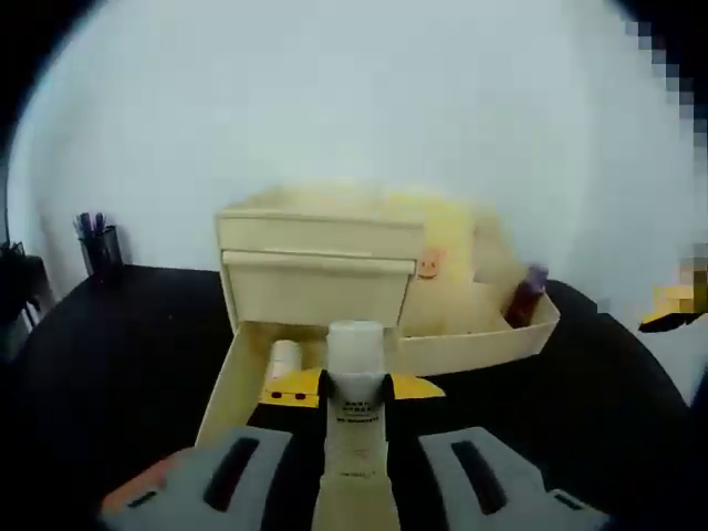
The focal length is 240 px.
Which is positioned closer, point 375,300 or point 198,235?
point 375,300

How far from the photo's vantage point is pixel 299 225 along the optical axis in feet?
0.431

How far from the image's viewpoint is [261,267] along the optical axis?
0.140 m

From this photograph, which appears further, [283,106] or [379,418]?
[283,106]

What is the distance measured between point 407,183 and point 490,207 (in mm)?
168

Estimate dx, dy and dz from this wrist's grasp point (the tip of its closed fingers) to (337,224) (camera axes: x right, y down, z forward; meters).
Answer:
(-0.009, -0.075, 0.009)

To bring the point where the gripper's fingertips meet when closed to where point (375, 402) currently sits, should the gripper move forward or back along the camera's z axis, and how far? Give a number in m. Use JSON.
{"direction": "back", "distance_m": 0.024}

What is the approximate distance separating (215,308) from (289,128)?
263 millimetres

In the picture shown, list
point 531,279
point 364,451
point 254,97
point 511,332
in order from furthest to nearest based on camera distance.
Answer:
point 254,97, point 531,279, point 511,332, point 364,451

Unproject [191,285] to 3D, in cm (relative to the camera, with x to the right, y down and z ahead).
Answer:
(-26.0, 3.1, 29.8)

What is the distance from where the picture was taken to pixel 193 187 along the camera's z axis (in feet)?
0.942

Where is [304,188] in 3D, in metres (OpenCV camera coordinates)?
(-0.077, -0.111, 0.317)

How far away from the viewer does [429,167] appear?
325 millimetres

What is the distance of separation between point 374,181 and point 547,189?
384mm

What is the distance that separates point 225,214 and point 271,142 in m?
0.217

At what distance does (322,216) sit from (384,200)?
158 mm

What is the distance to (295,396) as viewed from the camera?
3.12 inches

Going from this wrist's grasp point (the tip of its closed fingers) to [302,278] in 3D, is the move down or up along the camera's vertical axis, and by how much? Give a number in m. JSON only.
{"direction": "up", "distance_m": 0.043}

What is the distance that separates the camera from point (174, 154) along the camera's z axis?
0.255m

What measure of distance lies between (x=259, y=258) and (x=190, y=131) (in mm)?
304

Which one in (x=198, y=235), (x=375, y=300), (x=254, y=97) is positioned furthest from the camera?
(x=198, y=235)

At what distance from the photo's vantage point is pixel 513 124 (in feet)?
0.978

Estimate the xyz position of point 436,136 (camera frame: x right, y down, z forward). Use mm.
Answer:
(119, -198, 304)

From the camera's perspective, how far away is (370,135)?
0.970ft

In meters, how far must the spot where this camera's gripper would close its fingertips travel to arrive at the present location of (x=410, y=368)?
0.097

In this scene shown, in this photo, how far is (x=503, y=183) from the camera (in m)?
0.346
